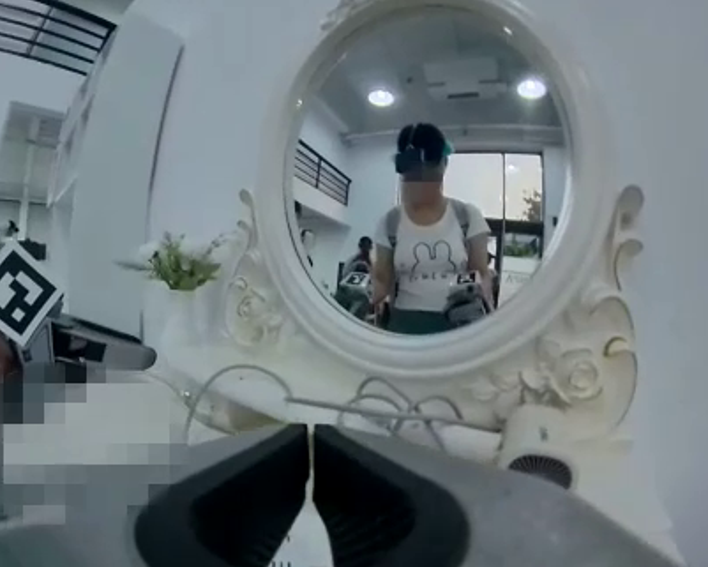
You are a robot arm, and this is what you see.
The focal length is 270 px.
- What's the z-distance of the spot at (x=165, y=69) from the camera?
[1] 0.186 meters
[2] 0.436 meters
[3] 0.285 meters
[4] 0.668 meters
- 4
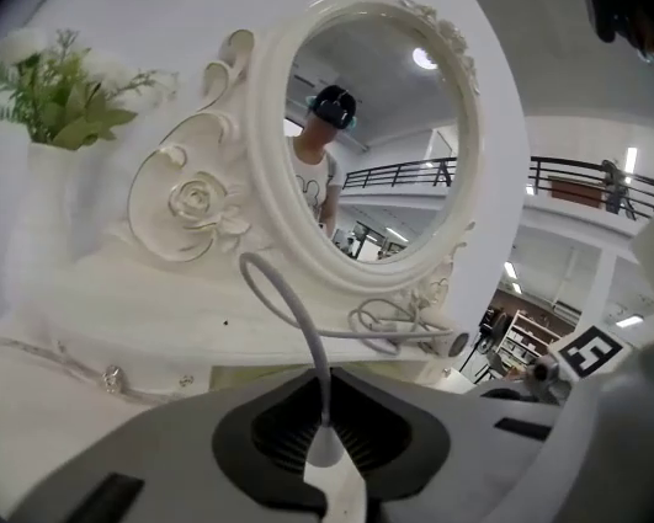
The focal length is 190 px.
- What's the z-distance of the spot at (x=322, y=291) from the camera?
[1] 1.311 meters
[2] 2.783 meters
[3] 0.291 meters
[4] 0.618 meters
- 3
